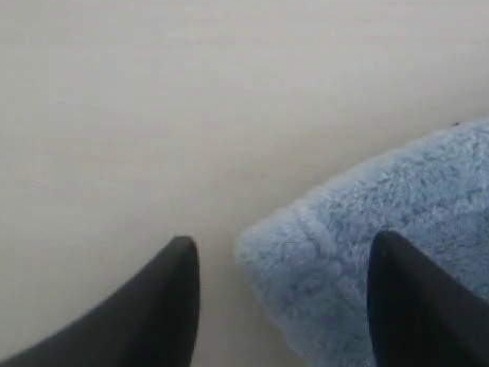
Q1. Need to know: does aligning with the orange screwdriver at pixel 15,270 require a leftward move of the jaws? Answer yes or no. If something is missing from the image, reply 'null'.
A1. null

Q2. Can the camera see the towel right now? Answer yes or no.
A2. yes

